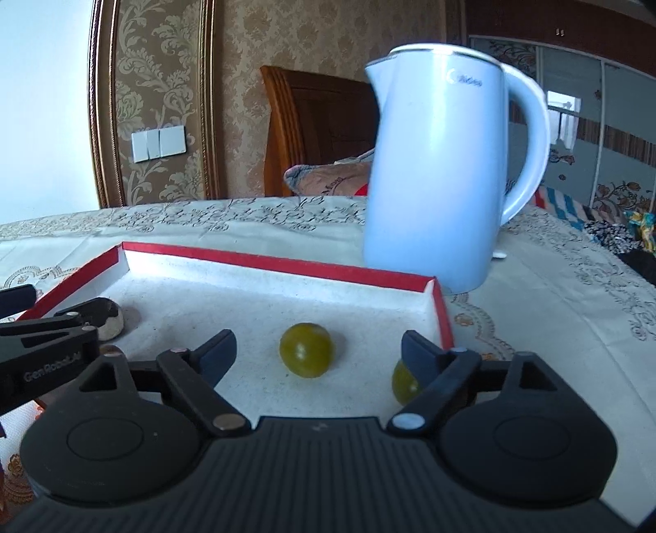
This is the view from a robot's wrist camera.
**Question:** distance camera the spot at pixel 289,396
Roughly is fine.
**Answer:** Approximately 7 inches.

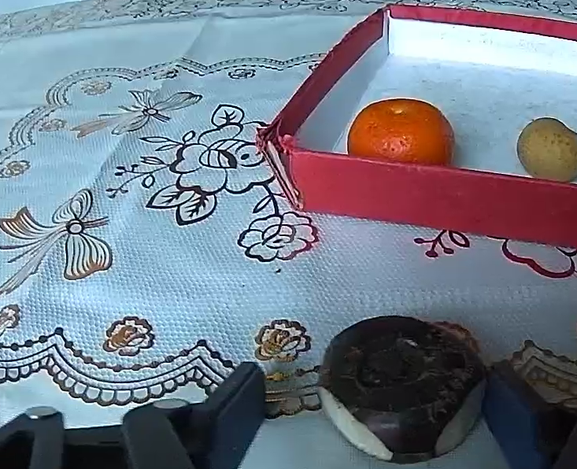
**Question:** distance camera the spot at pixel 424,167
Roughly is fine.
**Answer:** Approximately 8 inches.

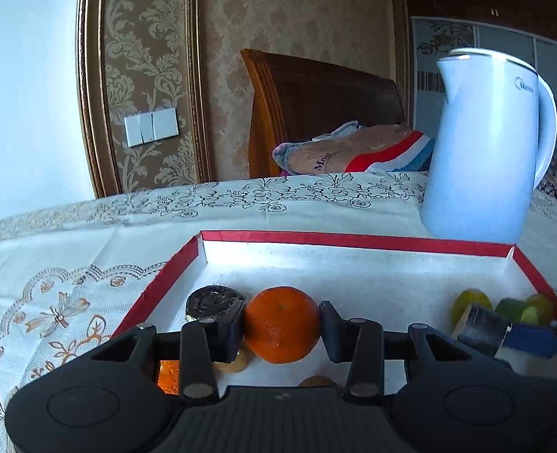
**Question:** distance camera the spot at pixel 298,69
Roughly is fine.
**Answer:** Approximately 46 inches.

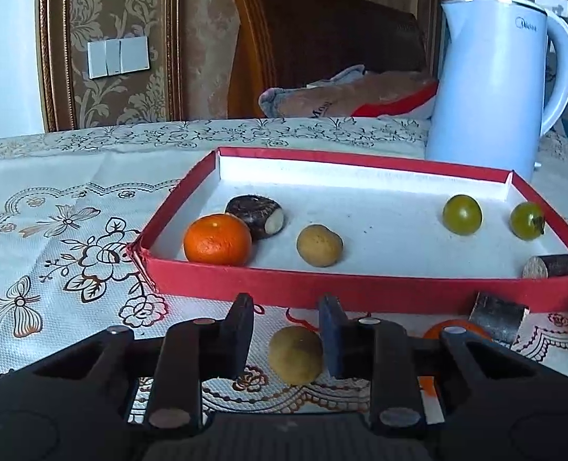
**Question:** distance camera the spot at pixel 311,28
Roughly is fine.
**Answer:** Approximately 53 inches.

